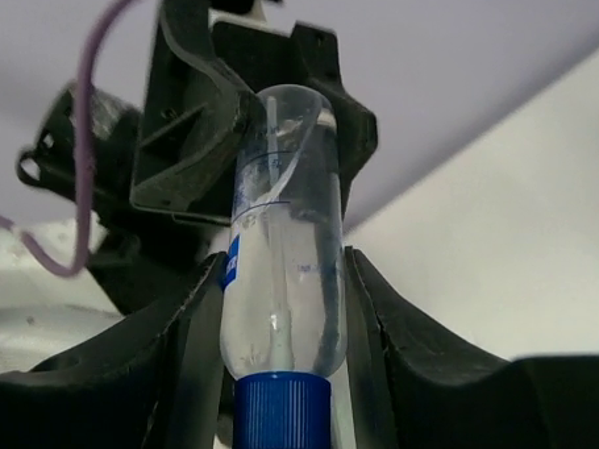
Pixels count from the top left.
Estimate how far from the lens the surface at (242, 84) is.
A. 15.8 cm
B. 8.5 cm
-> A
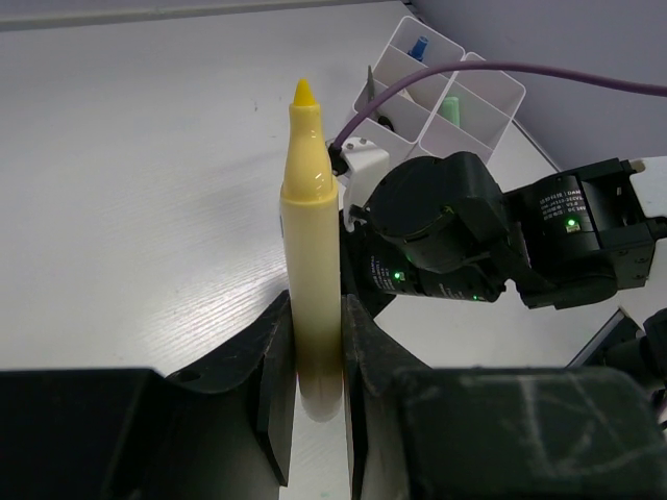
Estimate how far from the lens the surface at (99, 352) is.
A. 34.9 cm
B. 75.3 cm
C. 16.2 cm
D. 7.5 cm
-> A
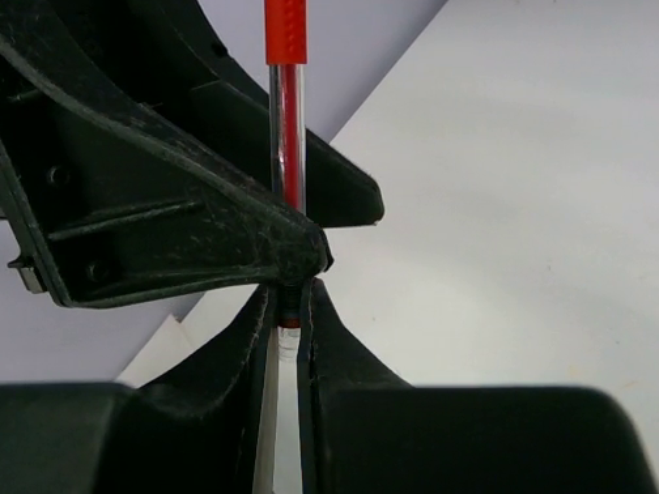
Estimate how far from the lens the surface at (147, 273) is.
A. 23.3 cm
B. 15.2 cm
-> B
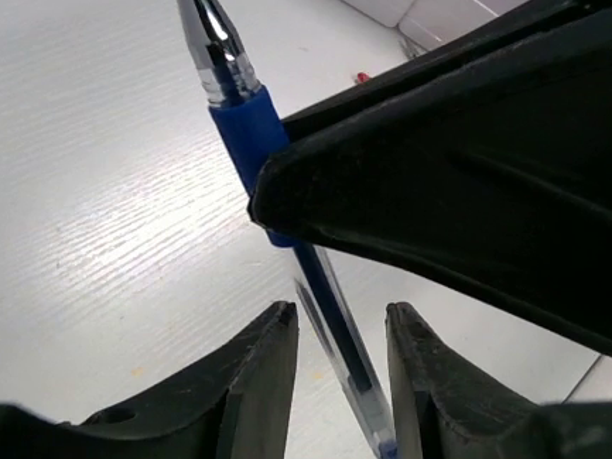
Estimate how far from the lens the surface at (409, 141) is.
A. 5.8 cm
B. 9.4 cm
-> B
